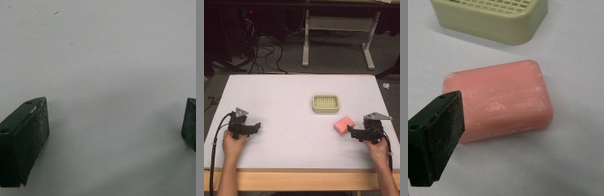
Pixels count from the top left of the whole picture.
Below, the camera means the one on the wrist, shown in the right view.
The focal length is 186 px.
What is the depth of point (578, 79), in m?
0.169
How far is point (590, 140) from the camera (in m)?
0.139
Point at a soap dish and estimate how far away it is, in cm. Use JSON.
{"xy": [490, 17], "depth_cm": 18.1}
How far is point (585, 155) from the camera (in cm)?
13.3
